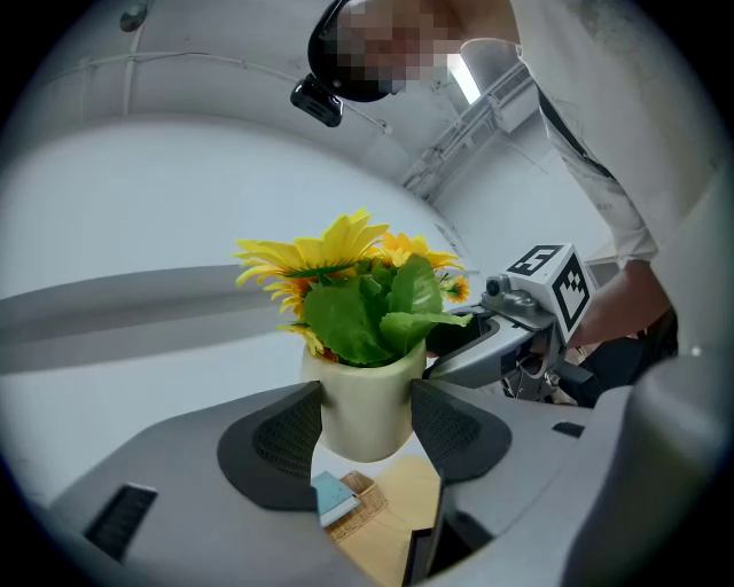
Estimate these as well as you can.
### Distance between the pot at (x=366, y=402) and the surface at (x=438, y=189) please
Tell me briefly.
3.32m

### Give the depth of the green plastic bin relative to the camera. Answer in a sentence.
The camera can't see the green plastic bin from here.

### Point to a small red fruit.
I can't see the small red fruit here.

